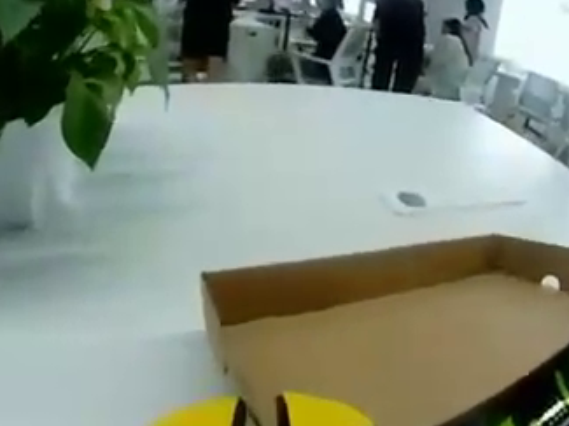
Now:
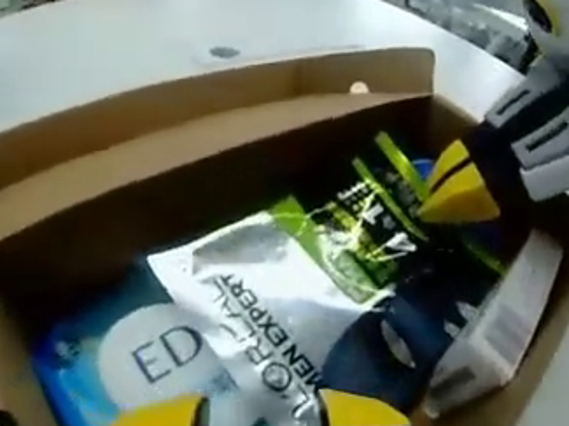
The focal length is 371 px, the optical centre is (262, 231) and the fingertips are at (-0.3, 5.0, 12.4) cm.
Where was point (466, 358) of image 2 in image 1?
out of view
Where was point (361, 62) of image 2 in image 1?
[554, 256]
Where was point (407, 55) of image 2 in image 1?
out of view
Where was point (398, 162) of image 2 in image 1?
out of view
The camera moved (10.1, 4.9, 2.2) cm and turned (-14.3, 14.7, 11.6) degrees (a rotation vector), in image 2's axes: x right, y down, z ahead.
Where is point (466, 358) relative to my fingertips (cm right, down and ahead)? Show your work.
Match in image 1: out of view, so can't triangulate
Depth ≈ 13.5 cm
Right of the camera ≈ 8.7 cm
Down from the camera ≈ 5.4 cm
From the fingertips = (right, down, depth) − fingertips = (8.7, 5.4, 13.5) − (-0.3, 5.0, 12.4) = (9.0, 0.4, 1.1) cm
If I closed now, would that point be between the fingertips? no
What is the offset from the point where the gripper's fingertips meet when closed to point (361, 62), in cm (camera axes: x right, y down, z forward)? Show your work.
Match in image 1: (554, 256)
Lens distortion: too large to triangulate
Depth ≈ 28.6 cm
Right of the camera ≈ 8.4 cm
Down from the camera ≈ -14.5 cm
From the fingertips = (right, down, depth) − fingertips = (8.4, -14.5, 28.6) − (-0.3, 5.0, 12.4) = (8.7, -19.5, 16.2) cm
If I closed now, would that point be between the fingertips? no
